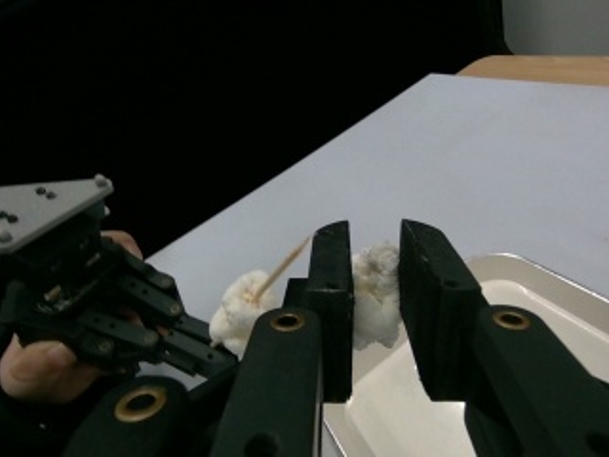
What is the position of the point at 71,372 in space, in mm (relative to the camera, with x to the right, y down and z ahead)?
(-138, 86, 258)

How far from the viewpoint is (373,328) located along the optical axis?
0.293ft

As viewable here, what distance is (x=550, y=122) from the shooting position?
0.36m

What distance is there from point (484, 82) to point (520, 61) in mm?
68

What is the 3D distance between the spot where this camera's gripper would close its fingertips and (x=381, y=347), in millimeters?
155

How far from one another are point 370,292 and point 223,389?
0.04 metres

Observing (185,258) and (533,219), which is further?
(185,258)

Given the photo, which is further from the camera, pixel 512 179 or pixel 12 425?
pixel 512 179

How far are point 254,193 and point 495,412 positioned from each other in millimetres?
500

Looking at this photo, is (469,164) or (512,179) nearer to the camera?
(512,179)

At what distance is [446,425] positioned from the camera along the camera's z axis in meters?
0.20

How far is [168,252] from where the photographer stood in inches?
20.53

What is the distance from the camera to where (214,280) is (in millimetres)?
420

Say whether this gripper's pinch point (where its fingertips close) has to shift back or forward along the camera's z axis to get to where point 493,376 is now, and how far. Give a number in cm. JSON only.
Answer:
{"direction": "back", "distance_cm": 5.4}

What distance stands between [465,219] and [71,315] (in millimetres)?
271

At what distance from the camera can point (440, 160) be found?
1.305 feet

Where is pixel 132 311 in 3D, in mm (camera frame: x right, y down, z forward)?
(-107, 52, 268)

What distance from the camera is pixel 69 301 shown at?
24.0cm

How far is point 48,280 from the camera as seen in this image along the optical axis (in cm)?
22.9

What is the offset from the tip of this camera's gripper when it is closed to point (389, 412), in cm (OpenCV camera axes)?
(2.8, 9.4, 11.1)

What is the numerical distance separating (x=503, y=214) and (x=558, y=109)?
15.4cm

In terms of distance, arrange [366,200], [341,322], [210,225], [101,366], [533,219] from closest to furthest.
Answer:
[341,322] → [101,366] → [533,219] → [366,200] → [210,225]

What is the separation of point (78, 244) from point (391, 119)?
0.41m

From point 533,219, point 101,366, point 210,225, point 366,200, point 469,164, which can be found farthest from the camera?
point 210,225

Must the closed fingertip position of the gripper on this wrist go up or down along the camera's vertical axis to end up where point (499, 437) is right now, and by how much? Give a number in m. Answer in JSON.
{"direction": "down", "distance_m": 0.024}

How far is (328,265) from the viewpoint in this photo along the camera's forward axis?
0.276ft

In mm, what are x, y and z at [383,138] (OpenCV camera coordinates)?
(97, -110, 497)
